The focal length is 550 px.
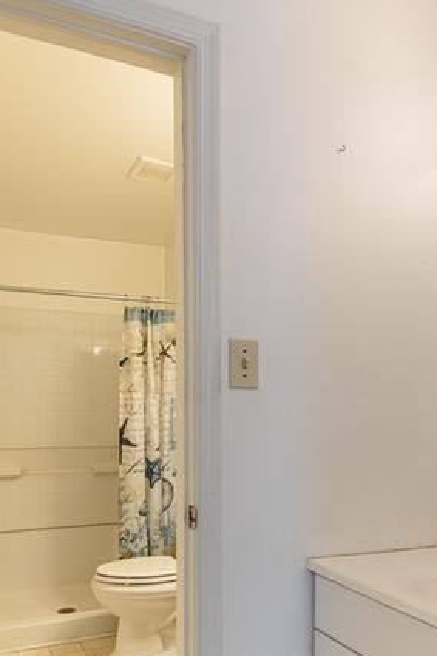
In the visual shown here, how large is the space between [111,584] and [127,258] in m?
2.23

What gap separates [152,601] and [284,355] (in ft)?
5.10

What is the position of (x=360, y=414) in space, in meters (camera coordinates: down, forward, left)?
(0.25, 1.51, -0.40)

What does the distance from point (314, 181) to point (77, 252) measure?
2.48m

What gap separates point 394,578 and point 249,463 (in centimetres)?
45

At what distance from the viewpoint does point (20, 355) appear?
342 cm

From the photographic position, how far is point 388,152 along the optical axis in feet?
5.50

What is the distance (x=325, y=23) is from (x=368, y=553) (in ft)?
4.68

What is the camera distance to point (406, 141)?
5.63 feet

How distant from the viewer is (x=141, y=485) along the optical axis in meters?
2.87

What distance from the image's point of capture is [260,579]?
129 cm

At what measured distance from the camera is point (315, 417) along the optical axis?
4.72 feet

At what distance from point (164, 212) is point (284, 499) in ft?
7.59

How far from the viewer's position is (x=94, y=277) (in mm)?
3744

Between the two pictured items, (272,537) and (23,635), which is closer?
(272,537)

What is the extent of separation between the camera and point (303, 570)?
135 cm

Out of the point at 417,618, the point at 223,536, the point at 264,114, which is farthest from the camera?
the point at 264,114

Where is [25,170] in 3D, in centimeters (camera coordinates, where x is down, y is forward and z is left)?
(-73, 282, 94)

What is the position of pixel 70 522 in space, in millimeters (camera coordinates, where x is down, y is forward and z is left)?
(1251, 3327, 953)

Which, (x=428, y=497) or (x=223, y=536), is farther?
(x=428, y=497)

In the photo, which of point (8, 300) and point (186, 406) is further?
point (8, 300)

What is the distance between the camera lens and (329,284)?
1.52 meters

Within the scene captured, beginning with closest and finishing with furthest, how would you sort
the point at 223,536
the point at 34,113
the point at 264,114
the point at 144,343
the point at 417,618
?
the point at 417,618 < the point at 223,536 < the point at 264,114 < the point at 34,113 < the point at 144,343
